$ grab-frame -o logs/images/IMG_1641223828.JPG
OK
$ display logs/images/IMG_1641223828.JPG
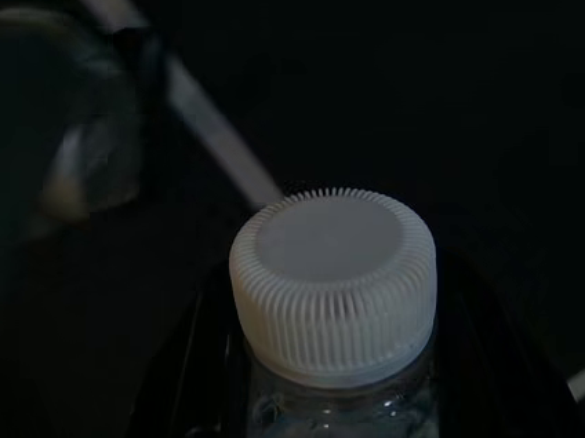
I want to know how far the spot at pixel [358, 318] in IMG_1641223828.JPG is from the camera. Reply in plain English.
Looking through the camera, the spot at pixel [358, 318] in IMG_1641223828.JPG is about 0.071 m away.
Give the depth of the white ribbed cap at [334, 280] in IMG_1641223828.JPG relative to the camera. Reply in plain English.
The white ribbed cap at [334, 280] in IMG_1641223828.JPG has a depth from the camera of 0.072 m.
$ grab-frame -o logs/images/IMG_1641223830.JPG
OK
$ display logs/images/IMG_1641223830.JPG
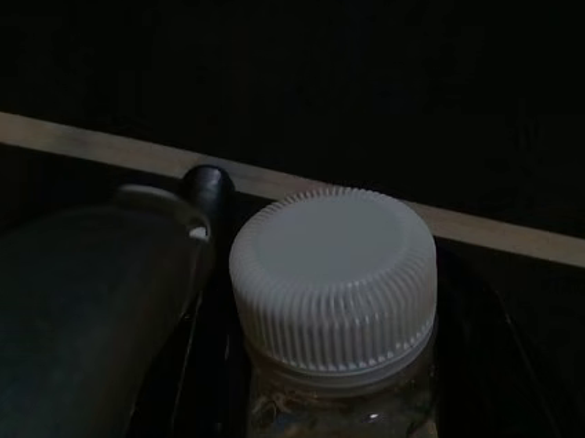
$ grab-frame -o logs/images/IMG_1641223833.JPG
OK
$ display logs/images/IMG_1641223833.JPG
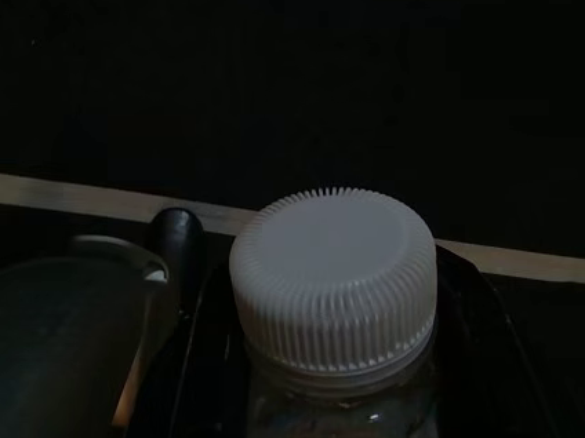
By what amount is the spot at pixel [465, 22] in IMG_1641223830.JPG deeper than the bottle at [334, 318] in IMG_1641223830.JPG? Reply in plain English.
How much farther the spot at pixel [465, 22] in IMG_1641223830.JPG is than the bottle at [334, 318] in IMG_1641223830.JPG from the camera: 0.546 m.
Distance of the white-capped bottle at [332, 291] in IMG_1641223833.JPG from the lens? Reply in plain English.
The white-capped bottle at [332, 291] in IMG_1641223833.JPG appears at a camera distance of 0.068 m.
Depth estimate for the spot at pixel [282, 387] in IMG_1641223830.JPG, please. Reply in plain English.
Along the camera's viewing axis, the spot at pixel [282, 387] in IMG_1641223830.JPG is 0.074 m out.
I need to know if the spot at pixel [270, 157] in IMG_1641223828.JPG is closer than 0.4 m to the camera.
no
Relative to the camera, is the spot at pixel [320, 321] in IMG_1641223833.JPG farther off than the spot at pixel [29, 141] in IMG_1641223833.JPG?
no
